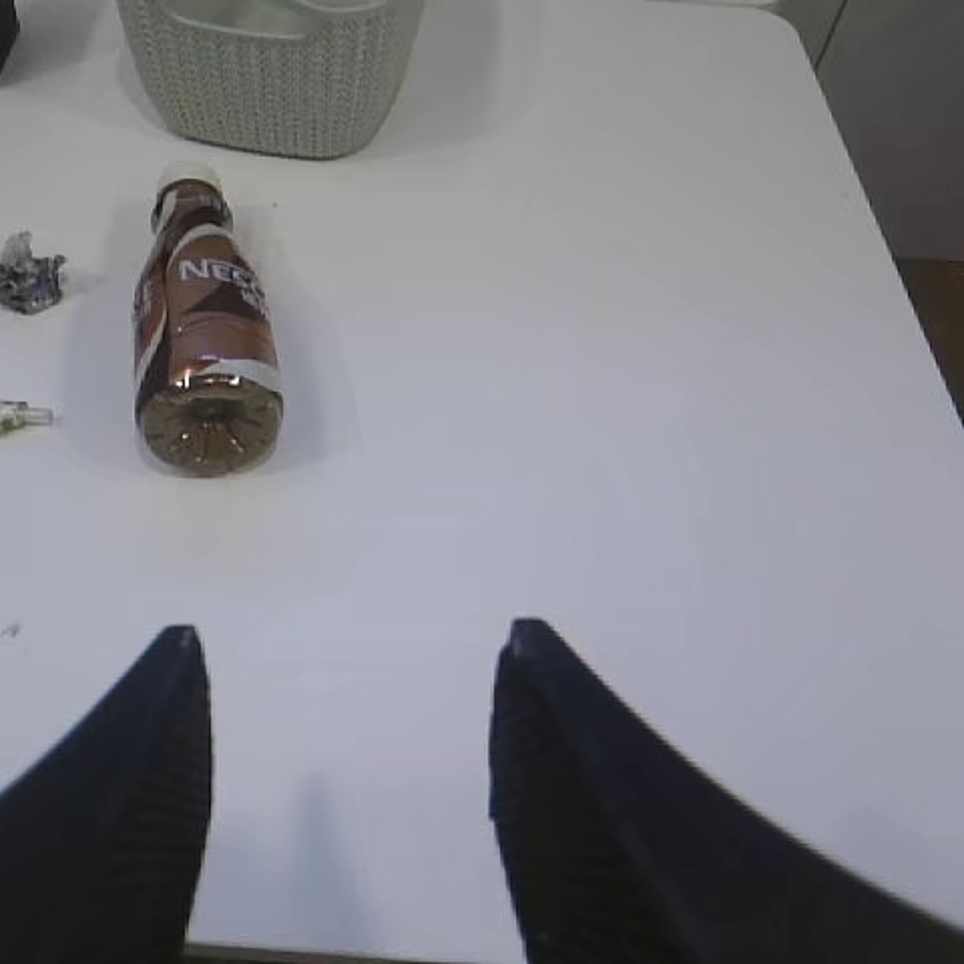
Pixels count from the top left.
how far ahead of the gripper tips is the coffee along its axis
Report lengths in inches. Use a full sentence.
In the pointing direction, the distance still to close between the jaws and the coffee is 10.4 inches.

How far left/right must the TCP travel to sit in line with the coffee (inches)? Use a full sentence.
The horizontal offset in the image from the tool tip to the coffee is 2.0 inches to the left.

